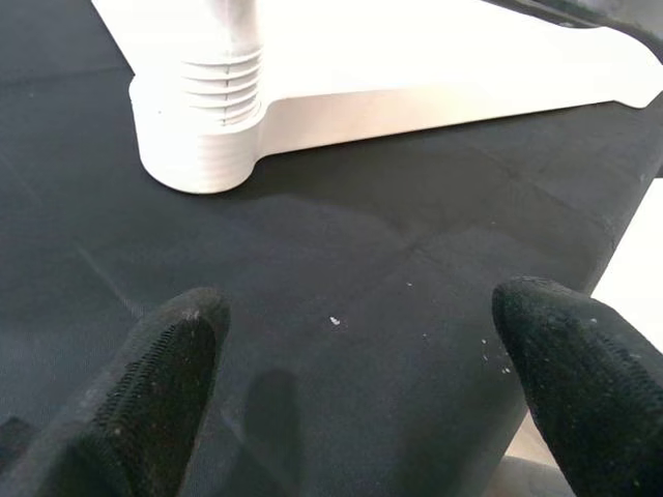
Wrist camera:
How far does point [642, 343] sit from point [384, 472] (centimeters)? Round it.
11
How far does point [596, 397] sit from point [220, 344] (centimeters)? Round it.
7
How far does point [111, 272] sit from point [506, 343] (centimeters)? Round it.
15
Is point [220, 344] in excess of 4 cm from the lens? Yes or no?
Yes.
What's the depth of point [596, 397] in this frame (centimeters)? Round it.
7
Please verify whether the lens is less than 40 cm from point [384, 472]. Yes or no?
Yes.
Identify whichever of point [506, 343] and point [0, 317] lies farther from the camera.
point [0, 317]
What is the distance between the camera and point [111, 272] (centimeters)? Round it.
17
